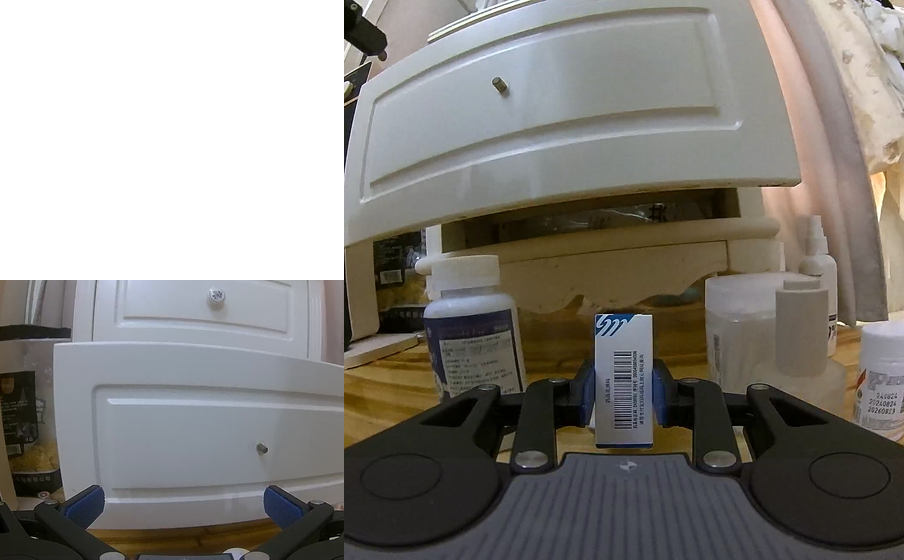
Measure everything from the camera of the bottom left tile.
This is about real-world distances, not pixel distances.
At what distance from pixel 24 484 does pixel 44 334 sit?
0.35 m

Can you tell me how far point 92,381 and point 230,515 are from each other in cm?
19.4

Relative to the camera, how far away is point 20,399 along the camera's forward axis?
1.549 feet

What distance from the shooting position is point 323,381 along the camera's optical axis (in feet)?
0.74

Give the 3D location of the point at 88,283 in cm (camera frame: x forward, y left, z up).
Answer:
(33.8, 13.6, 22.0)

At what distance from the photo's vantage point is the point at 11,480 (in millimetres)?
400

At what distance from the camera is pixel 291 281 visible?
1.242ft

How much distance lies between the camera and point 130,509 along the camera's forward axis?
23.2 cm

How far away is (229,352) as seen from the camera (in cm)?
20.8

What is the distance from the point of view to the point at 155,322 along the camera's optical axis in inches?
14.70

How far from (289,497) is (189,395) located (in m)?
0.13

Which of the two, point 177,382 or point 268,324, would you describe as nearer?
point 177,382

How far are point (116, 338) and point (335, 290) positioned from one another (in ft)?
3.35

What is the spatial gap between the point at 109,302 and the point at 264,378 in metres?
0.28

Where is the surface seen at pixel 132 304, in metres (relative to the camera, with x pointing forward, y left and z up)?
(0.361, 0.064, 0.186)

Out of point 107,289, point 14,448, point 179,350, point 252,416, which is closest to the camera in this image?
point 179,350

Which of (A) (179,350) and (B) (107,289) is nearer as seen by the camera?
(A) (179,350)

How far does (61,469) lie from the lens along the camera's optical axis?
214mm

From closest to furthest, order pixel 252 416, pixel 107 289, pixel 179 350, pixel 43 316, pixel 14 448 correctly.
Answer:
pixel 179 350 → pixel 252 416 → pixel 107 289 → pixel 14 448 → pixel 43 316

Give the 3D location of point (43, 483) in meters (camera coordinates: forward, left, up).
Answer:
(0.521, 0.311, -0.150)

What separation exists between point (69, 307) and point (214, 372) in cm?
73.8

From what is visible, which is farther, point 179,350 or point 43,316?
point 43,316

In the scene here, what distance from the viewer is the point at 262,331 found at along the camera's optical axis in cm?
39.6
